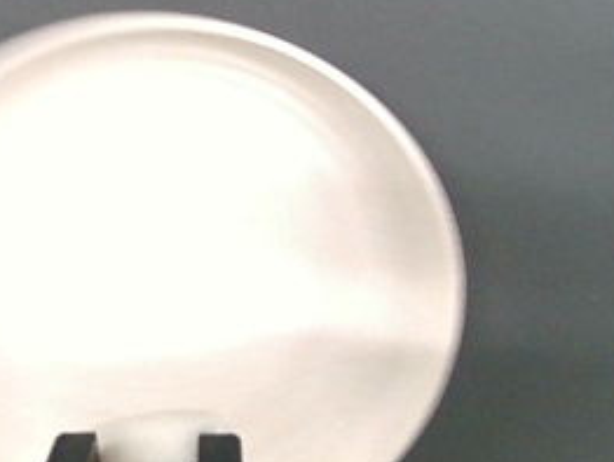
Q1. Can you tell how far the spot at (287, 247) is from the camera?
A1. Approximately 30.8 centimeters.

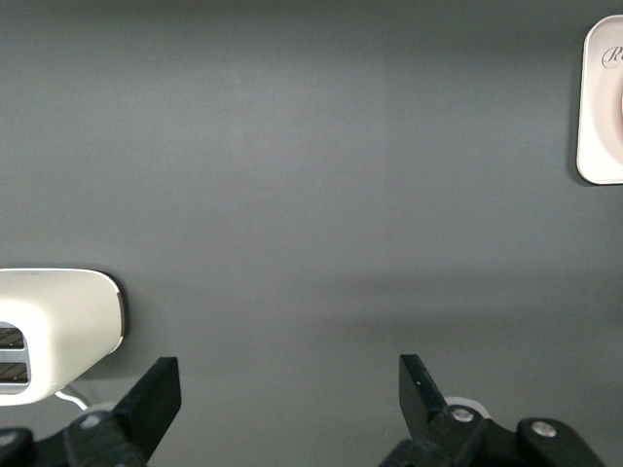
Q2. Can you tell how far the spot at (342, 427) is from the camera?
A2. Approximately 59.7 centimeters.

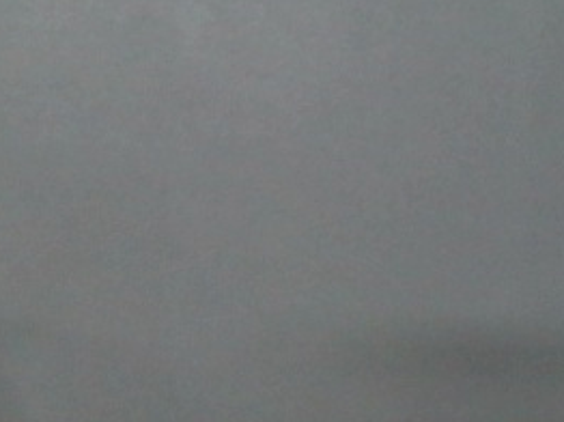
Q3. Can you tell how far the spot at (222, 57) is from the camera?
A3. Approximately 53.9 centimeters.

